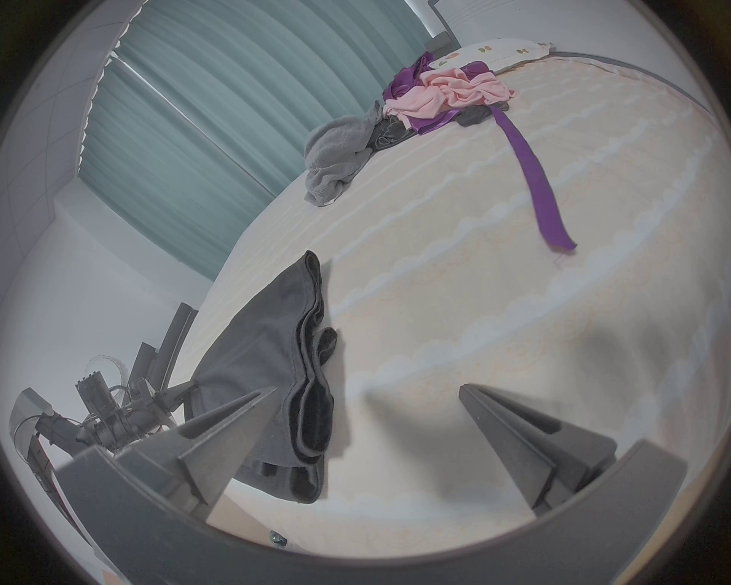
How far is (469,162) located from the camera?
0.176 meters

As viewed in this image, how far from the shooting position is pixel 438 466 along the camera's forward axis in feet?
0.239

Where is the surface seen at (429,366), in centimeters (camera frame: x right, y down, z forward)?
(3.6, 4.1, 10.4)

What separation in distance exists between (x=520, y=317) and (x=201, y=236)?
2599 millimetres

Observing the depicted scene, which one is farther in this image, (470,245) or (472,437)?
(470,245)

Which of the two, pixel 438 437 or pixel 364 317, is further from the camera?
pixel 364 317

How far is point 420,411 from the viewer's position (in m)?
0.093

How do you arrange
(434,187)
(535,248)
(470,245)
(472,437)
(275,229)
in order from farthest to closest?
(275,229), (434,187), (470,245), (535,248), (472,437)

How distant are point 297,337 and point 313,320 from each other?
2.1 cm

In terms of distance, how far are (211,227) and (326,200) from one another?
2101 mm

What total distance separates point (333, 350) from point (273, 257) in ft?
1.068

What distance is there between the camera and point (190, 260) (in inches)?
77.72

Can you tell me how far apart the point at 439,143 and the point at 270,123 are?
1516 millimetres

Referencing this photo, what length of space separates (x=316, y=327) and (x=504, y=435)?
161 millimetres

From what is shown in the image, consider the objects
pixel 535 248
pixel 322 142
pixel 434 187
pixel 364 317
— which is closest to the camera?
pixel 535 248

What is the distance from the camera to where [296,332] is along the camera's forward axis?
6.36 inches

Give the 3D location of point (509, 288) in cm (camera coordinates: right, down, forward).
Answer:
(8.2, -0.3, 9.7)

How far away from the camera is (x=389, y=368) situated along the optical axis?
4.68 inches

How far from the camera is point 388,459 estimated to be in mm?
87

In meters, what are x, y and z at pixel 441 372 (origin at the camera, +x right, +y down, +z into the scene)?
(0.041, 0.043, 0.099)

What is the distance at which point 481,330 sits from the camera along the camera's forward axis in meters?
0.097

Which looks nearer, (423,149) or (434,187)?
(434,187)

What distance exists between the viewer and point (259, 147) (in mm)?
1182
